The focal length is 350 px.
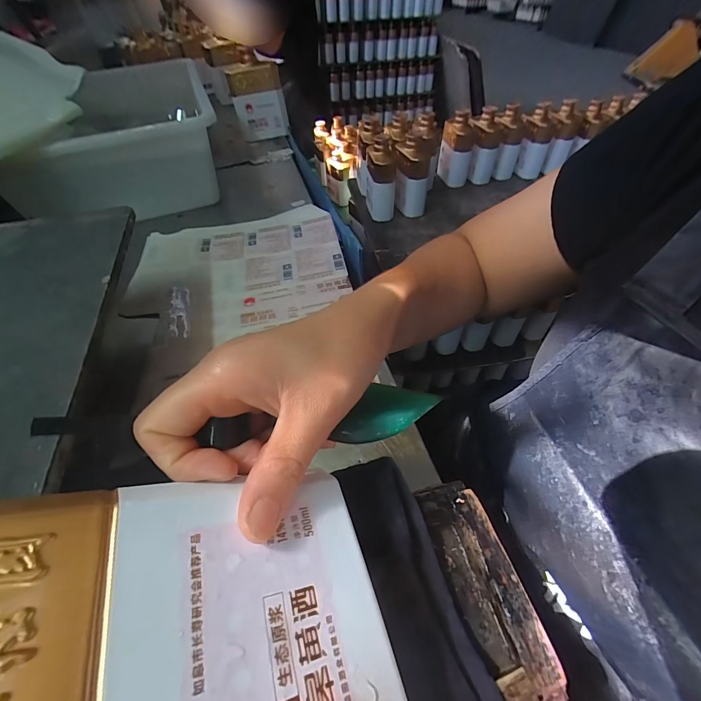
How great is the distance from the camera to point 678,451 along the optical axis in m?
0.163

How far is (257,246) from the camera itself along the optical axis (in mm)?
540

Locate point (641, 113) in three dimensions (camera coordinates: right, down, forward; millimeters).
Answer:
(185, -151, 221)

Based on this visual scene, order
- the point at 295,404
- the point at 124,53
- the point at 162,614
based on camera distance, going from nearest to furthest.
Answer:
the point at 162,614
the point at 295,404
the point at 124,53

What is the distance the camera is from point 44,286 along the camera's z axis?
30.6 centimetres

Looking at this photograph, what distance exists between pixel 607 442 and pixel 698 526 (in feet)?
0.155

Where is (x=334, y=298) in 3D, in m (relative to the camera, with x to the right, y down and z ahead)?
(-0.021, -0.067, 0.449)

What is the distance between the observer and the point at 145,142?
0.505 meters

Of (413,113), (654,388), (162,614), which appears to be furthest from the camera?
(413,113)

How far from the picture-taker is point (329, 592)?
13.1cm

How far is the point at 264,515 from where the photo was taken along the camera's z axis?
5.02 inches

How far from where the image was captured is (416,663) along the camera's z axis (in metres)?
0.150

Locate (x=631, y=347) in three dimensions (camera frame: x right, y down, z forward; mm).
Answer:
(153, -2, 189)

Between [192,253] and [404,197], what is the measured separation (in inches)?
19.80

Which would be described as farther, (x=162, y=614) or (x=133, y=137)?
(x=133, y=137)

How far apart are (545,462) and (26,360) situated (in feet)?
1.196

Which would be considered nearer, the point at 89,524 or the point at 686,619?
the point at 89,524

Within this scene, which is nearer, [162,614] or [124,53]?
[162,614]

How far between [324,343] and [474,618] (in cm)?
16.8

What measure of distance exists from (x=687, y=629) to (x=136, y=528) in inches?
9.18

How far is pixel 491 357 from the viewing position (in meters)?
0.789

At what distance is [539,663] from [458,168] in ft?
3.240

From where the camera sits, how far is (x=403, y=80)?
2.048m
